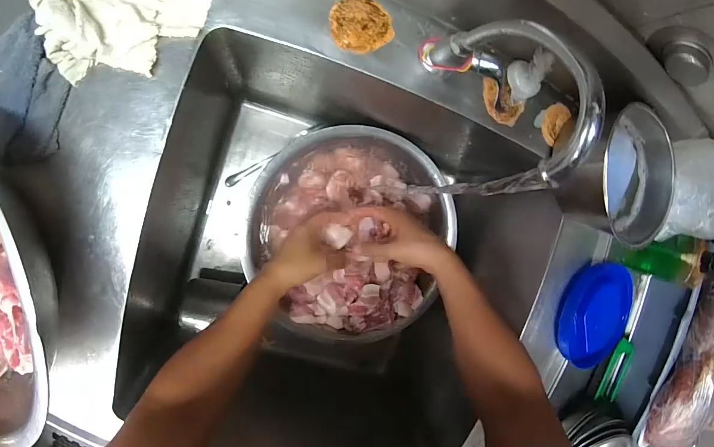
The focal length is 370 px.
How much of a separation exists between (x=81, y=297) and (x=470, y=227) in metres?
0.624

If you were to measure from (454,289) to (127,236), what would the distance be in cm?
39.2

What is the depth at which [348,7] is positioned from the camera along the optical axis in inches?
14.00

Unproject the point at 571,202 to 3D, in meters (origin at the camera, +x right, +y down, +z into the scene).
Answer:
(0.282, -0.024, 0.420)

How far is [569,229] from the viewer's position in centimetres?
46.8

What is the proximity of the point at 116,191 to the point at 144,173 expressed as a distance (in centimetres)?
4.0

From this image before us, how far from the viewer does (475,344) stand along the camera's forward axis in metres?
0.414

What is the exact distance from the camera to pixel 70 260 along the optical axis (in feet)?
1.074

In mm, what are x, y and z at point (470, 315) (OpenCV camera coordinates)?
(142, 113, 429)

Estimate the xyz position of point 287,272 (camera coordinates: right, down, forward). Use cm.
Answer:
(-9.2, 6.6, 48.6)

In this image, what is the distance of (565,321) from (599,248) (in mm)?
127

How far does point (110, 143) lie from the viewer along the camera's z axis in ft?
1.068

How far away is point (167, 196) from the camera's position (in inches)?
20.54

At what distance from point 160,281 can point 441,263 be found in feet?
1.479

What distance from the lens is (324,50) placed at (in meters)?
0.364

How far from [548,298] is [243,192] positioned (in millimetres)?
579

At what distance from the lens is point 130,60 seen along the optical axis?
0.309 meters

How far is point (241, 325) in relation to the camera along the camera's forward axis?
41.3 centimetres
